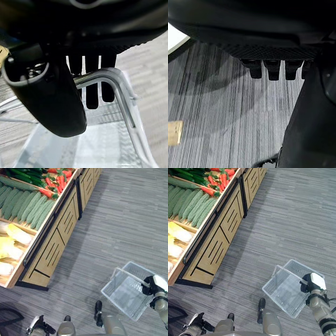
distance from camera to the spot at 237,66, in cm? Tell me briefly.

The spot at 237,66 sits 86.1 centimetres from the camera.

How far off is the spot at 220,45 from whoever took this picture, in cm? Answer in a sentence.

Relative to the camera, the spot at 220,45 sits at a depth of 7.4 centimetres.

How far does the camera sit from the spot at 230,53, in cm? Tell me briefly.

The scene depth at the spot at 230,53 is 8.1 centimetres.

